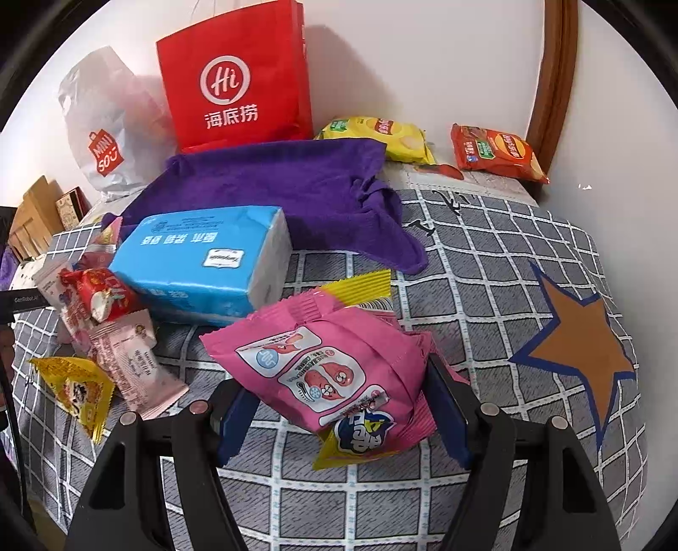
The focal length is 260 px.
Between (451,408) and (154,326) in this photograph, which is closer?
(451,408)

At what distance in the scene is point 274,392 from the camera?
0.088 m

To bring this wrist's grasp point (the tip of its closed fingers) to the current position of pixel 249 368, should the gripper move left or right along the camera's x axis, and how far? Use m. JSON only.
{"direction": "left", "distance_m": 0.035}

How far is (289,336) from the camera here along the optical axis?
9.9 cm

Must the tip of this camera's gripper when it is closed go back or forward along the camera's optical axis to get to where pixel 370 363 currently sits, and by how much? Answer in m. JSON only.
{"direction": "back", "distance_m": 0.036}

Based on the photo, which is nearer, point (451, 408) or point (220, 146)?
point (451, 408)

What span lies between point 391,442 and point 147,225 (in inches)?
9.93

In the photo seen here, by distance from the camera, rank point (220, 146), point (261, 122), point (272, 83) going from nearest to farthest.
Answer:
point (272, 83)
point (261, 122)
point (220, 146)

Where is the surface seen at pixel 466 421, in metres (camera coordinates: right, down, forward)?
(0.037, 0.040, 0.066)

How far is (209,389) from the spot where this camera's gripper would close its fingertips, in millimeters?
105

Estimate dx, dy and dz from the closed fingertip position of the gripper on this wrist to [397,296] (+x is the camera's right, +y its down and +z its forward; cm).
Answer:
(4.1, -3.1, 7.8)

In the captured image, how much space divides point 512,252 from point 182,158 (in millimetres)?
511

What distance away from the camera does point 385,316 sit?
11.6 centimetres

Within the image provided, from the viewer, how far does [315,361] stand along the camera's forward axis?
9.1cm

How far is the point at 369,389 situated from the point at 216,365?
0.129 m

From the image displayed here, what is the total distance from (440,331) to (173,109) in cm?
49.9

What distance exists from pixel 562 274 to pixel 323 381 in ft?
0.969

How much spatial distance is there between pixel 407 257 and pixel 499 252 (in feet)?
0.369

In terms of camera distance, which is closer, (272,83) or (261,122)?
(272,83)

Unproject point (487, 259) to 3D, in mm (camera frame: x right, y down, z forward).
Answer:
(143, -30, 234)

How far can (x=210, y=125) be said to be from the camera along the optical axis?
325 mm

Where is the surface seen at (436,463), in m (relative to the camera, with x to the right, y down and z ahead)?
(0.055, 0.104, 0.123)

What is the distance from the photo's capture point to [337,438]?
91 millimetres

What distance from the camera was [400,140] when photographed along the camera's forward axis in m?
0.357

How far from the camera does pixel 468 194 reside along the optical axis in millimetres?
295

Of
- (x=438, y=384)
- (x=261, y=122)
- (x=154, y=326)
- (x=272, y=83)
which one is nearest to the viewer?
(x=438, y=384)

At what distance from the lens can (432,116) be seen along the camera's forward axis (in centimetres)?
40.4
